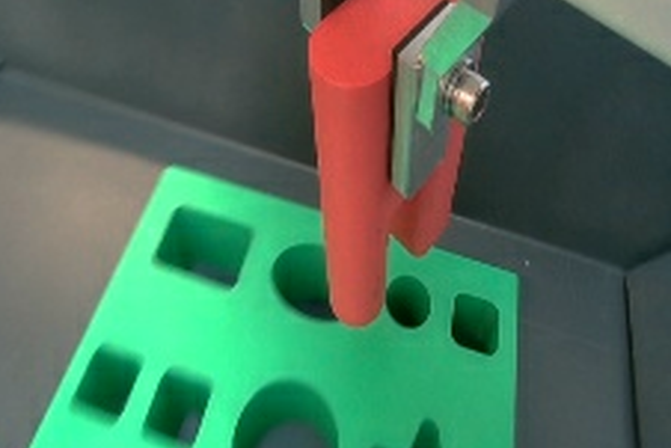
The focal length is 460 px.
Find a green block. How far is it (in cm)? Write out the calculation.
Position in the image: (212, 336)
Opposite edges: (60, 388), (515, 388)
Size in pixels = 515 − 60 = 455 px
Real size ≈ 23.7 cm
Depth = focal length × real size ÷ size in pixels = 460 × 23.7 ÷ 455 = 24.0 cm
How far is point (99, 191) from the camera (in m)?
0.35
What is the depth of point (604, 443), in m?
0.29
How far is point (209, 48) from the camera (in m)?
0.34
